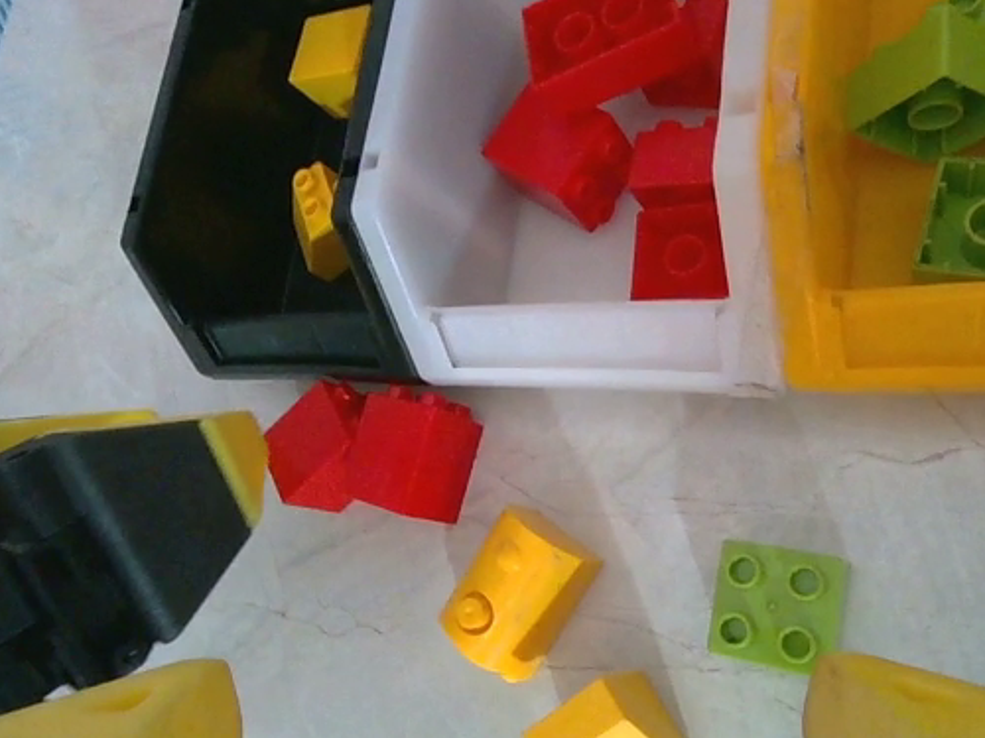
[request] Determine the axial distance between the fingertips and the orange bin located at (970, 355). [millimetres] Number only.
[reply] 99
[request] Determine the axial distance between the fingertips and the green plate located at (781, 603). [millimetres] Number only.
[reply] 94
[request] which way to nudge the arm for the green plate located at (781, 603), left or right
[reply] right
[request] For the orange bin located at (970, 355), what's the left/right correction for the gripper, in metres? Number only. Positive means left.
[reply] -0.106
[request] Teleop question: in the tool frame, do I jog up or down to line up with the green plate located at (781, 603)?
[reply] down
